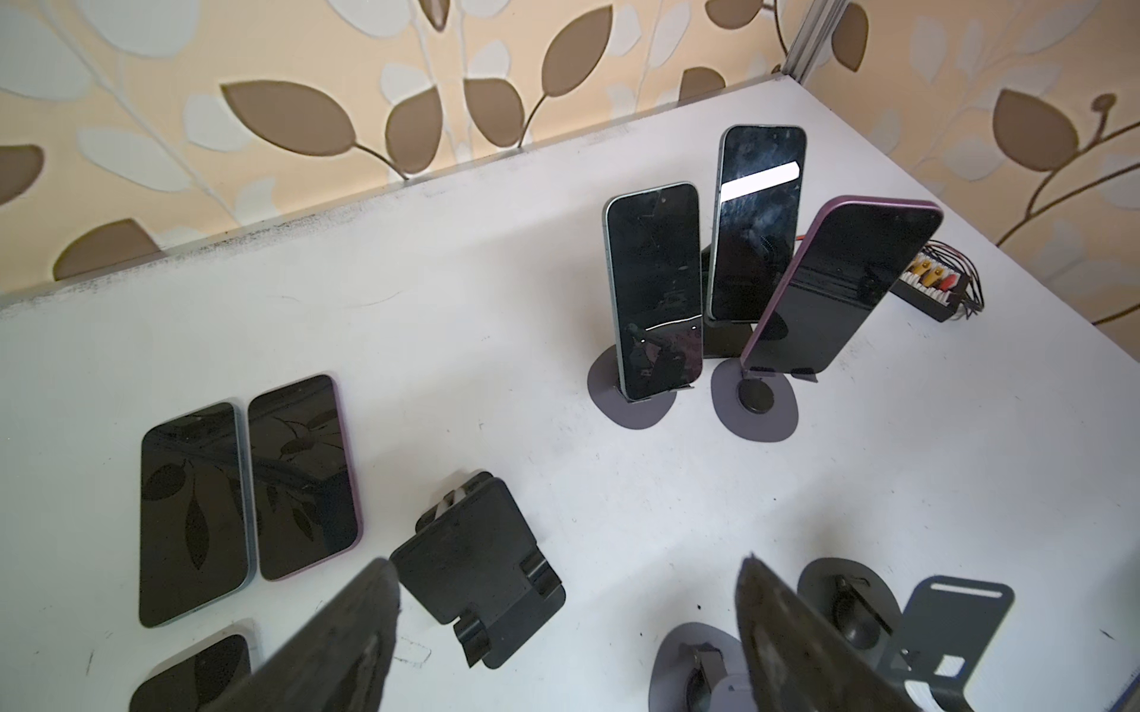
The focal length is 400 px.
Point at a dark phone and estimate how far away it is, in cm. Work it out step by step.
Location: (654, 289)
Opposite edges: (648, 190), (667, 391)
Size in pixels = √((667 - 648)² + (391 - 190)²) = 202 px
Real size ≈ 14.5 cm
Distance from the camera = focal length · real size / size in pixels = 400 · 14.5 / 202 = 28.7 cm
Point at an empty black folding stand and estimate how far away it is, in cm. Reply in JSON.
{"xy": [478, 573], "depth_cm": 23.3}
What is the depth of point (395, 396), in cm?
36.6
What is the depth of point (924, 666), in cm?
24.3
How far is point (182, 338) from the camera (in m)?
0.38
